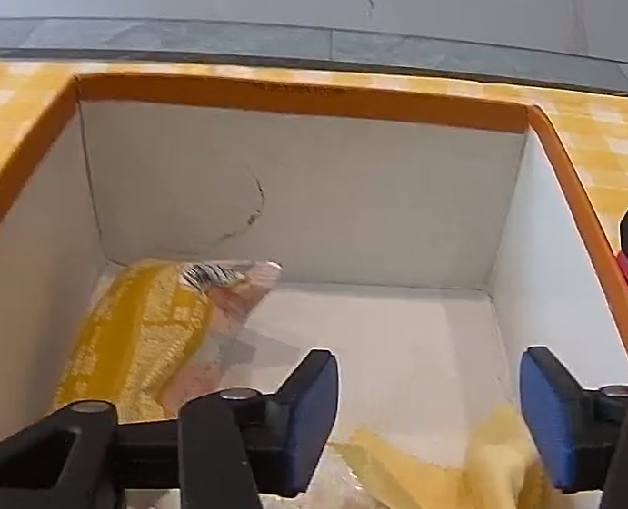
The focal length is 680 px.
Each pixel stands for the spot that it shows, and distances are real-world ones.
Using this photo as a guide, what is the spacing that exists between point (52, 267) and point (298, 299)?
4.83 inches

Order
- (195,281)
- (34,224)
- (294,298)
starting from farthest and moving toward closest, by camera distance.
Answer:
(294,298) > (195,281) > (34,224)

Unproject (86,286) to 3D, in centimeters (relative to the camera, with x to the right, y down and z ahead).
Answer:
(-11.2, 1.6, 32.1)

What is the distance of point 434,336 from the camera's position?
325 mm

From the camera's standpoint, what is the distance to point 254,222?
331 millimetres

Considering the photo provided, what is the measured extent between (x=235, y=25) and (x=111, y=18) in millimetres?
320

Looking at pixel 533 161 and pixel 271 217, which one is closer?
pixel 533 161

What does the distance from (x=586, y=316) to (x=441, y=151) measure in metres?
0.112

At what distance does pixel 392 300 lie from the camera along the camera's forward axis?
342 mm

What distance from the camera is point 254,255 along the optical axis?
34.3cm

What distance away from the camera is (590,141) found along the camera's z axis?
47.3cm

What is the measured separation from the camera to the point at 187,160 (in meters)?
0.310

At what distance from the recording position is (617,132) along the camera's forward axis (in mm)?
486

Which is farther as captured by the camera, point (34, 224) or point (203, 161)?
point (203, 161)

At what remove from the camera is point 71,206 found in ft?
0.969

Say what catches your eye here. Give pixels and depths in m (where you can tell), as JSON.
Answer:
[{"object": "orange-rimmed open box", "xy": [304, 92], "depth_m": 0.288}, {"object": "yellow packet", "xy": [141, 333], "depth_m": 0.286}, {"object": "yellow cloth", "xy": [486, 478]}]

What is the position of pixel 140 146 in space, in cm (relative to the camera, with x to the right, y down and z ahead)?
(-8.1, -4.8, 30.6)

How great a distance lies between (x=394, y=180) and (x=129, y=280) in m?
0.132
